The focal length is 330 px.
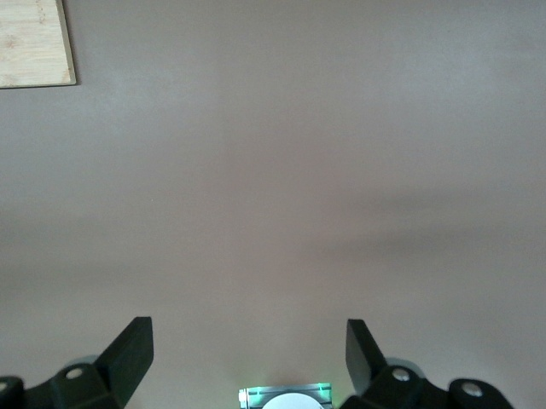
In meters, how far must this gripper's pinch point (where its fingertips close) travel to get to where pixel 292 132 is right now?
0.448

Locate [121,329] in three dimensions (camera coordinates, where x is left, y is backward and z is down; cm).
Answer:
(30.5, -65.0, 24.5)

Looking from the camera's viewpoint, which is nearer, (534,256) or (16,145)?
(16,145)

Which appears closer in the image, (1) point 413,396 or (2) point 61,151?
(1) point 413,396

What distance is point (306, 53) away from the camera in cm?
54.1

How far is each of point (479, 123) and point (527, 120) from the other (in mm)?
84

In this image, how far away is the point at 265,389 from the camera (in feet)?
2.263

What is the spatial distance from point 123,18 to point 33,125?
0.779 ft

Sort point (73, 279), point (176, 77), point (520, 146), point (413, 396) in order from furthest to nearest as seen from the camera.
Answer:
point (73, 279)
point (520, 146)
point (176, 77)
point (413, 396)

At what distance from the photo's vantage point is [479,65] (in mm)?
551

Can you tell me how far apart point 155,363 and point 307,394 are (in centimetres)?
32.4

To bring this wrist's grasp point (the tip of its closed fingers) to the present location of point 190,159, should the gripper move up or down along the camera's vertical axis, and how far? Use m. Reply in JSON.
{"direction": "up", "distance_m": 0.140}

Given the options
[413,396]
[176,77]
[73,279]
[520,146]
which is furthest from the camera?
[73,279]

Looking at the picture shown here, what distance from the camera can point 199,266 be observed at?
623 mm

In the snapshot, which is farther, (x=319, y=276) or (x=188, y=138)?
(x=319, y=276)

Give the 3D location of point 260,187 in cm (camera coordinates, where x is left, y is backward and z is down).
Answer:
(2.6, -59.1, -3.2)

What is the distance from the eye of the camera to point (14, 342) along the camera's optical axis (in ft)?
2.135

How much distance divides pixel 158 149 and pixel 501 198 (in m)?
0.628

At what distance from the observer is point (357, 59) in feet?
1.786

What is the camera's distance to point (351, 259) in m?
0.626

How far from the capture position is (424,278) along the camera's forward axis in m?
0.638

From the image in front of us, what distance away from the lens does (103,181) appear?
0.582 m

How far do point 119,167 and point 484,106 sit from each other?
643 mm

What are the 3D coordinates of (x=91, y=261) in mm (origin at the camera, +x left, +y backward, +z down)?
(345, -616, 104)

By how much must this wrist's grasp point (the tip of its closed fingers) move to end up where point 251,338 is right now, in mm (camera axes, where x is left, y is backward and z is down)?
(37, -497, 207)

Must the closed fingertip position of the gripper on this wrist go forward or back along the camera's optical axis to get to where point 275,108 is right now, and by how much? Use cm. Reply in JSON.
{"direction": "forward", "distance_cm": 39.6}

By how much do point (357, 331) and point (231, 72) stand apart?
1.657 feet
